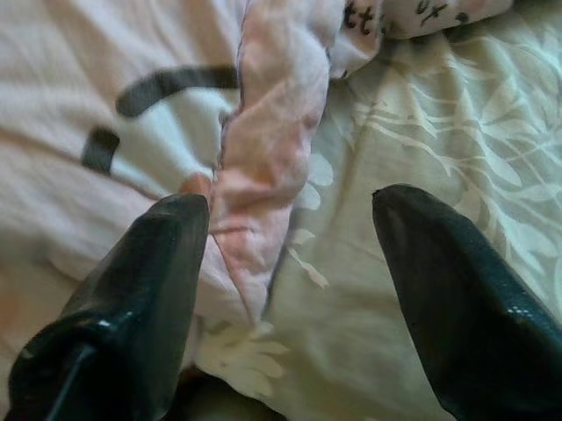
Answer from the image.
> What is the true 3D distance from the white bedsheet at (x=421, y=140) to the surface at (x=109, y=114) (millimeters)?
172 mm
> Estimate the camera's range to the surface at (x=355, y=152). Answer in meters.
0.216 m
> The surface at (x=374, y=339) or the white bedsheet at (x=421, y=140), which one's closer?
The surface at (x=374, y=339)
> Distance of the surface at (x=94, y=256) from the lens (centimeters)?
14.6 cm
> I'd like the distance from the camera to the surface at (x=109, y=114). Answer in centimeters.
14.3 cm
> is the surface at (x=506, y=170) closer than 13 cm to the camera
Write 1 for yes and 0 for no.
0
